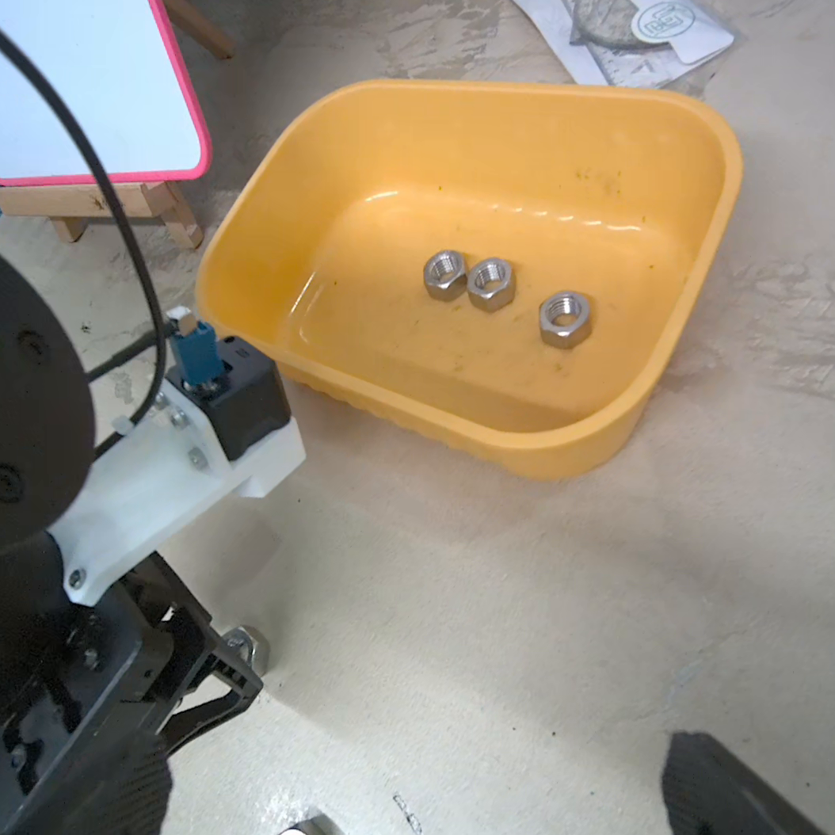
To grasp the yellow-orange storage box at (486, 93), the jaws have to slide right.
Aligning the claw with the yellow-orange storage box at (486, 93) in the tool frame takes 32 mm right and 123 mm up.
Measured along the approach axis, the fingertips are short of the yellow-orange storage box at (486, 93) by 253 mm.
